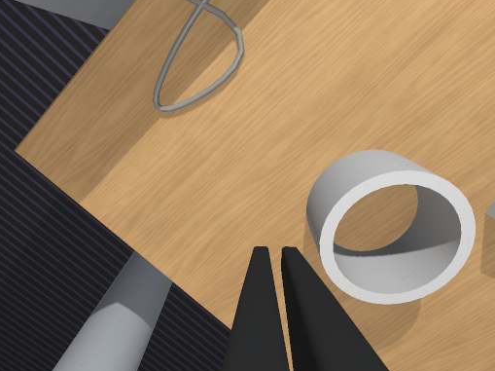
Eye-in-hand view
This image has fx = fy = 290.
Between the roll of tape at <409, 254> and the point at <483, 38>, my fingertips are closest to the roll of tape.
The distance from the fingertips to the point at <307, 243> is 127 millimeters.
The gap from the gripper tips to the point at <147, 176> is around 139 millimeters.
